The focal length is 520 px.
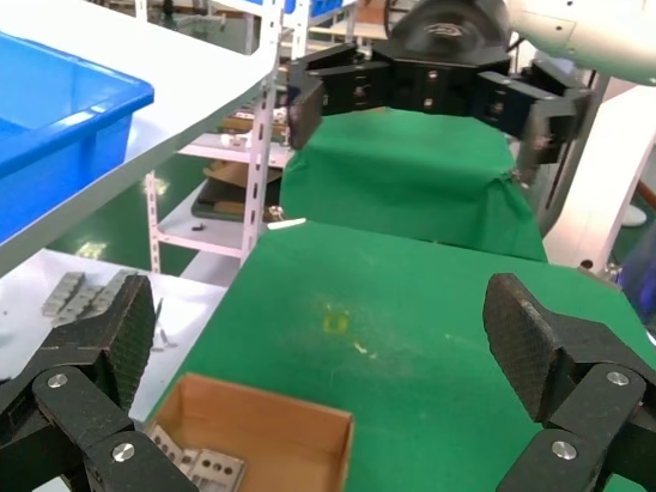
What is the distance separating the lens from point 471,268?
35.14 inches

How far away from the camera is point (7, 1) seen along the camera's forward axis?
662 millimetres

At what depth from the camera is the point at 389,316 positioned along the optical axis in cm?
74.1

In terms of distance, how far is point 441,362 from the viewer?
0.671 metres

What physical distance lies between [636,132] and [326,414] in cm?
167.3

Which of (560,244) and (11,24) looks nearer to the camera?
(11,24)

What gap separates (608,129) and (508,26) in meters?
1.650

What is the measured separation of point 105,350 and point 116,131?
0.961ft

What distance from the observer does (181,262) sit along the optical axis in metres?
2.083

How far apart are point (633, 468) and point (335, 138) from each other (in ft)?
4.553

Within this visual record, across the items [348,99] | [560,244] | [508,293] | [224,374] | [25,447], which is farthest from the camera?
[560,244]

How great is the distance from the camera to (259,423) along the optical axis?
1.698 feet

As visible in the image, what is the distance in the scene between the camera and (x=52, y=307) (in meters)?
0.809

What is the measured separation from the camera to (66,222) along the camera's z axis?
35.1 cm

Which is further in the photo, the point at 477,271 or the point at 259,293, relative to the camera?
the point at 477,271

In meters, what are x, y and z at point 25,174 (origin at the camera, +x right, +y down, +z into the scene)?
(-0.171, -0.041, 0.280)

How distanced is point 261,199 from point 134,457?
78.5 centimetres

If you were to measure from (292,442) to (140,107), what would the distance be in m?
0.348

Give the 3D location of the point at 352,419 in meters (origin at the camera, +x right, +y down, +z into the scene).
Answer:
(0.022, 0.164, 0.491)

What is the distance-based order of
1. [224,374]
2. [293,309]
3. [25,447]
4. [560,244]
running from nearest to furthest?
1. [25,447]
2. [224,374]
3. [293,309]
4. [560,244]

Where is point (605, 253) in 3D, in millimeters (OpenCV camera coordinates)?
(1019, 28, 2019)

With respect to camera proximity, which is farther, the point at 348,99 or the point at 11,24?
the point at 11,24

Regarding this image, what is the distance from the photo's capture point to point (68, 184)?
334mm
